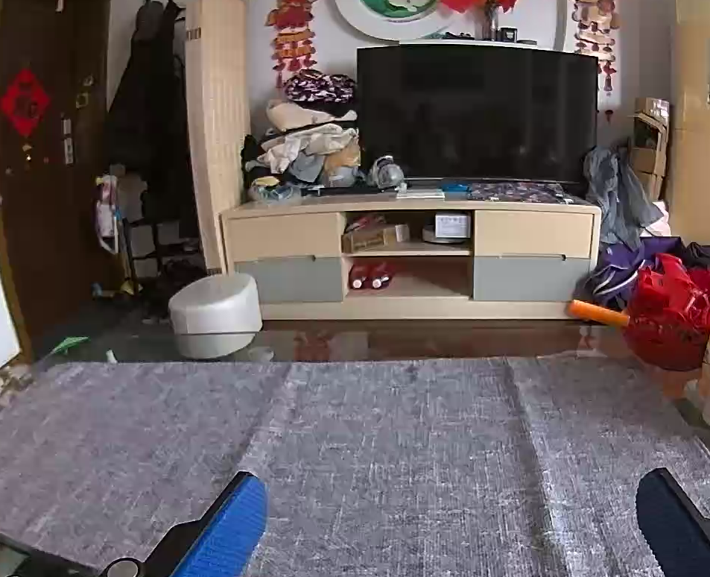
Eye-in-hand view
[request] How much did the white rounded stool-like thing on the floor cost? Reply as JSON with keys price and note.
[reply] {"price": null, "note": "can't tell the price from a photo"}
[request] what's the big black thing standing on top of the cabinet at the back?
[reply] A flat-screen TV
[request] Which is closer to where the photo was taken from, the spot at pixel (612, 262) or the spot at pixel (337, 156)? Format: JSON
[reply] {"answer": "spot at pixel (612, 262)"}
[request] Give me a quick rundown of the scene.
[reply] It's a home living room seen over a surface covered in grey fabric, with gripper fingers at the bottom edge. At the back there's a light wood and grey cabinet with a TV and a pile of clothes on it. A dark door with a red decoration is on the left, and bags and red items are piled on the right.
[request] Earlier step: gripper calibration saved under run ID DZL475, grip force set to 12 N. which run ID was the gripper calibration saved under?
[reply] The calibration was saved under run ID DZL475.
